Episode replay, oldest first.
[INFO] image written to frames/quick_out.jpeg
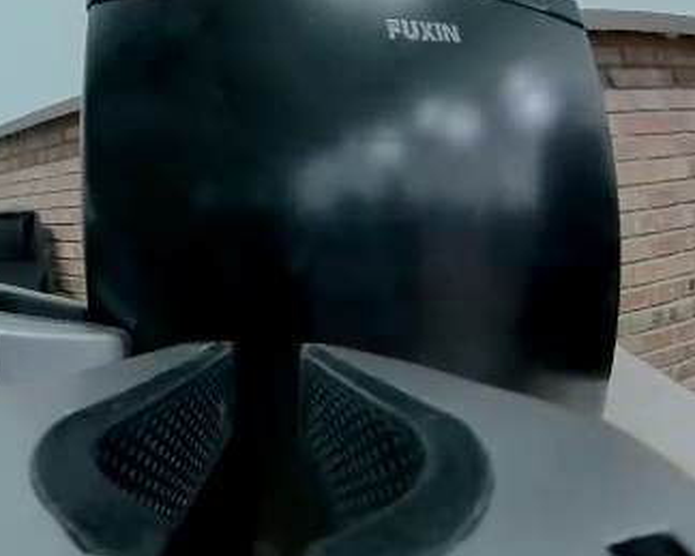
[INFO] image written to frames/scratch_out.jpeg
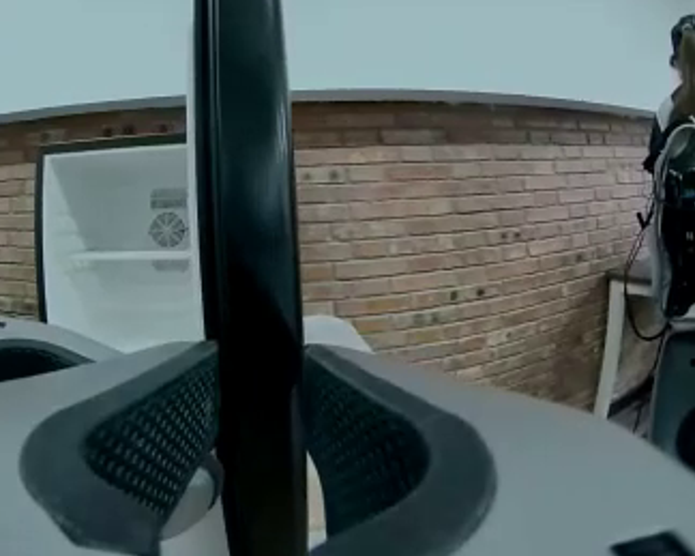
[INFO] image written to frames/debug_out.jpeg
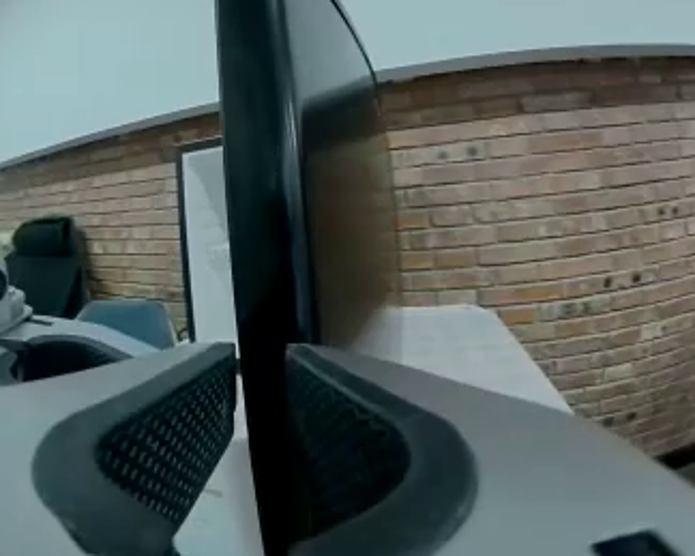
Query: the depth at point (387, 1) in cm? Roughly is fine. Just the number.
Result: 70
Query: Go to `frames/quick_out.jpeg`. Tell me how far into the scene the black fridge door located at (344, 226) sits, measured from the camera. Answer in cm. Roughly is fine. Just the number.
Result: 15
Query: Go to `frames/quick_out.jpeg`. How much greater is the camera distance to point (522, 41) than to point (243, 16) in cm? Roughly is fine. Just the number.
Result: 5
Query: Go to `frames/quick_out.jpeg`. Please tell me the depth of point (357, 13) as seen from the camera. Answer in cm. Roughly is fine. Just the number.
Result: 13
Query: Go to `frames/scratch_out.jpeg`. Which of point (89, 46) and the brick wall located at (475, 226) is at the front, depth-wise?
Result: point (89, 46)
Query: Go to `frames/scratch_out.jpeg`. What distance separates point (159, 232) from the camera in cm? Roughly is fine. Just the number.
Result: 66
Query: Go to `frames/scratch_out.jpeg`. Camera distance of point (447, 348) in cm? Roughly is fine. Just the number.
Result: 119
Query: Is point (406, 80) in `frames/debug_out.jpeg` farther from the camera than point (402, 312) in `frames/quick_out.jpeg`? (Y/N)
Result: Y
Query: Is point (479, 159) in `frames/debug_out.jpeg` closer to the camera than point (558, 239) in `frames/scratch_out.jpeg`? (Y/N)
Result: Y
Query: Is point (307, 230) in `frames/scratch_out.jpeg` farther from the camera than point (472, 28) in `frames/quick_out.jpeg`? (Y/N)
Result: Y
